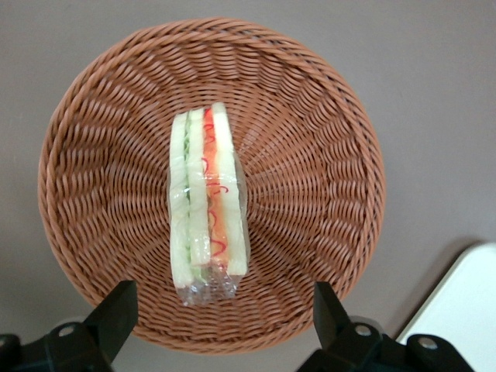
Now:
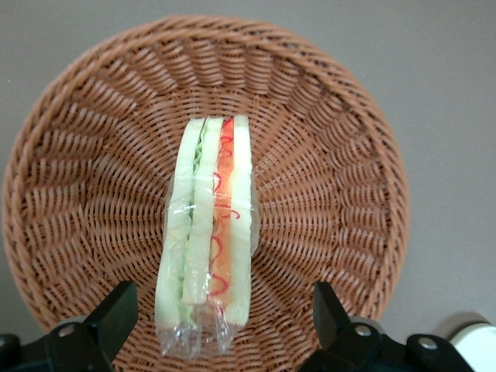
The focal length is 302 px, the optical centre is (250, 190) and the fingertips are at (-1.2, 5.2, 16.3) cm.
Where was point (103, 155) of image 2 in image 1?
[111, 161]
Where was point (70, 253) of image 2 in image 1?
[104, 247]
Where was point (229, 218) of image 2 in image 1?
[219, 193]
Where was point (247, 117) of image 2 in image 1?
[224, 103]
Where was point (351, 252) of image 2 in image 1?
[342, 203]
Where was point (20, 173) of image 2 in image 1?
[49, 190]
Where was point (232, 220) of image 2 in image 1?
[222, 194]
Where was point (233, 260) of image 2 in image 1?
[226, 226]
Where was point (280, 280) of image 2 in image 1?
[285, 238]
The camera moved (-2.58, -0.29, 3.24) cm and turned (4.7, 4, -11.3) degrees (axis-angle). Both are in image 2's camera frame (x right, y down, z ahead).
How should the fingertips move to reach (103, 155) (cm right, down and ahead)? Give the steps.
In image 1: (111, 161)
Lens distortion: small
Without the rotation = (111, 161) rotated by (-4.7, -4, 11.3) degrees = (92, 156)
Disparity in x = 92 - 103 = -11 px
Pixels from centre = 92 - 250 = -158 px
Depth = (focal length * move right - pixels from centre * move ahead) / disparity = (302 * (-2.58) - (-158) * 3.24) / (-11) = (-779.16 - (-511.92)) / (-11) = -267.24 / (-11) = 24.3 cm
Right of the camera = (x - centre x) * depth / focal length = (103 - 250) * 24.3 / 302 = -11.8 cm
Down from the camera = (y - centre y) * depth / focal length = (155 - 190) * 24.3 / 302 = -2.8 cm
Offset = (right, down, depth) - fingertips = (-11.8, -2.8, 24.3) - (-1.2, 5.2, 16.3) = (-10.6, -8.0, 8.0) cm
Between the fingers? no
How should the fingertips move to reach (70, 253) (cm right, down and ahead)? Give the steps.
In image 1: (104, 247)
Lens distortion: small
Without the rotation = (104, 247) rotated by (-4.7, -4, 11.3) degrees = (63, 242)
Disparity in y = 242 - 253 = -11 px
Pixels from centre = 242 - 190 = 52 px
Depth = (focal length * move down - pixels from centre * move ahead) / disparity = (302 * (-0.29) - 52 * 3.24) / (-11) = (-87.58 - 168.48) / (-11) = -256.06 / (-11) = 23.3 cm
Right of the camera = (x - centre x) * depth / focal length = (70 - 250) * 23.3 / 302 = -13.9 cm
Down from the camera = (y - centre y) * depth / focal length = (253 - 190) * 23.3 / 302 = 4.9 cm
Offset = (right, down, depth) - fingertips = (-13.9, 4.9, 23.3) - (-1.2, 5.2, 16.3) = (-12.7, -0.3, 7.0) cm
Between the fingers? no
